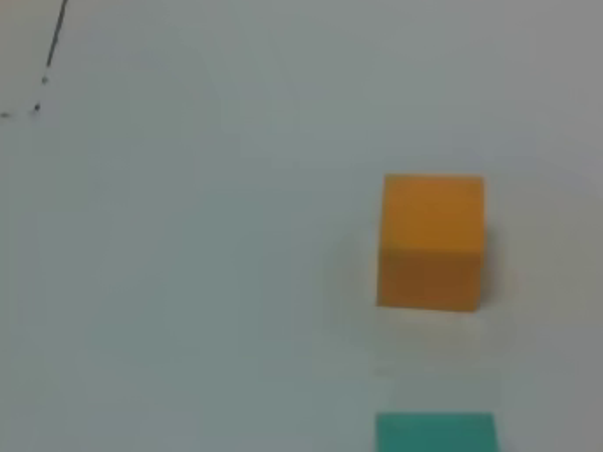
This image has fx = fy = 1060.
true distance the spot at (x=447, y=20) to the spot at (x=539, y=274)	176 millimetres
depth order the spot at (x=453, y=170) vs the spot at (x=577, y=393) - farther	the spot at (x=453, y=170)
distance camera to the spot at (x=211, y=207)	484 millimetres
